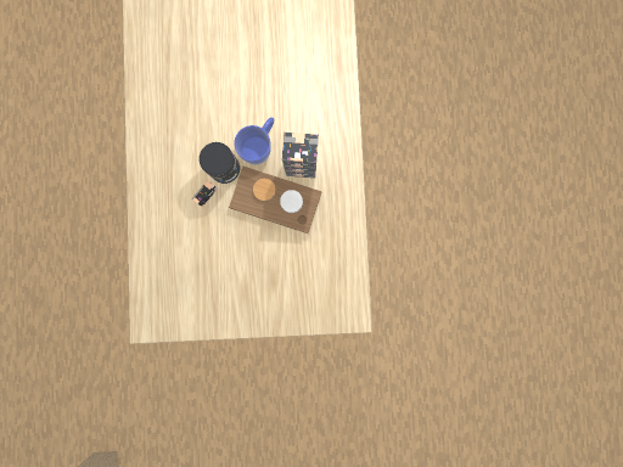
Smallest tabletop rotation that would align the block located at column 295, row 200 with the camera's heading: 75 degrees
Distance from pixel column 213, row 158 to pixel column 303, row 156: 21 cm
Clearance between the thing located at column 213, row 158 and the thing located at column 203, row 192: 1 cm
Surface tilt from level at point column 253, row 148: 0 degrees
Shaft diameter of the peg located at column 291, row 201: 5 cm
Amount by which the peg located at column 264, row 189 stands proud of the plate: 1 cm
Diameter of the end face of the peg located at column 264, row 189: 5 cm
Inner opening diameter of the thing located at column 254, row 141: 8 cm
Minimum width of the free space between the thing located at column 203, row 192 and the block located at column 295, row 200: 4 cm
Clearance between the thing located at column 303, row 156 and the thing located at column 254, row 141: 4 cm
